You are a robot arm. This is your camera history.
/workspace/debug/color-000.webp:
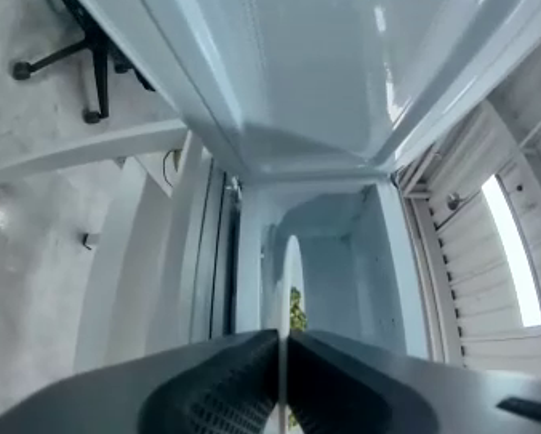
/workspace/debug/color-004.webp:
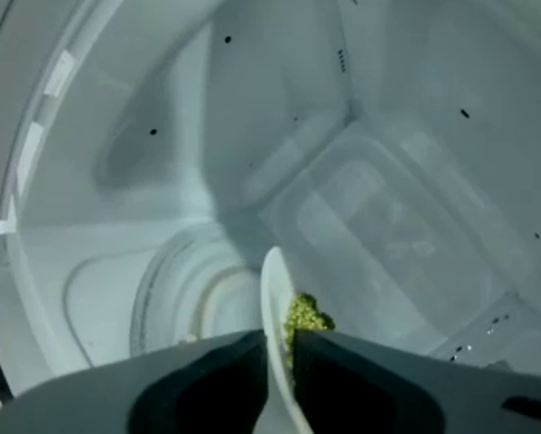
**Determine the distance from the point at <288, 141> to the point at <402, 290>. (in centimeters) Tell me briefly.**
Close to 20.7 cm.

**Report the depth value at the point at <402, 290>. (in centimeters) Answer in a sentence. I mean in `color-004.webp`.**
The depth is 24.8 cm.

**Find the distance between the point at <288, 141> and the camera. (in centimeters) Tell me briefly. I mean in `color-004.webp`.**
22.1 cm from the camera.

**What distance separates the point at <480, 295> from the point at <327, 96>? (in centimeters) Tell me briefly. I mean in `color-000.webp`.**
270.6 cm

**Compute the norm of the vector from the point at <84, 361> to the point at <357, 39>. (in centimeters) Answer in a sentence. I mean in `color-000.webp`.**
I'd say 47.3 cm.

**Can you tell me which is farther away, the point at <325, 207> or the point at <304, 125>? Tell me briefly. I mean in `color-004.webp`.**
Farther: the point at <325, 207>

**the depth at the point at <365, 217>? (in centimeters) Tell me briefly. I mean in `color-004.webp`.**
About 26.4 cm from the camera.

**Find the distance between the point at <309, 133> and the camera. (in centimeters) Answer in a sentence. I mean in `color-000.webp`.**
The point at <309, 133> sits about 22.4 cm away.

